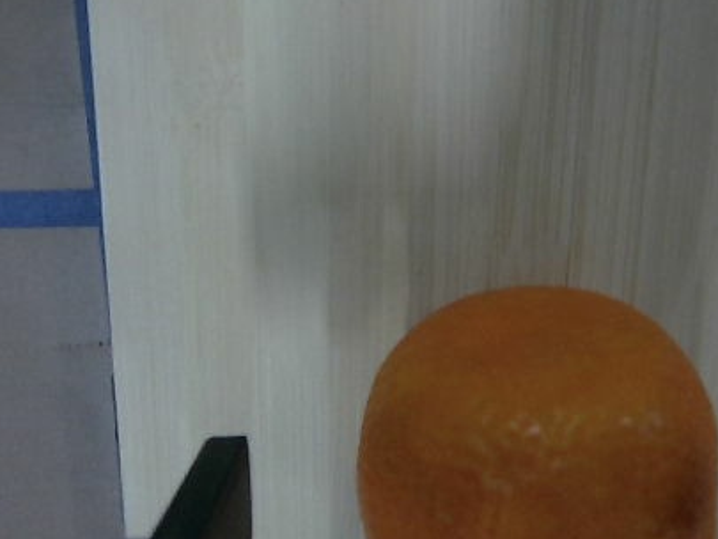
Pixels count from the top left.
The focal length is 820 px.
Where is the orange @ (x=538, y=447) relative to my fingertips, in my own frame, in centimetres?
right 1 centimetre, up 1 centimetre and back 2 centimetres
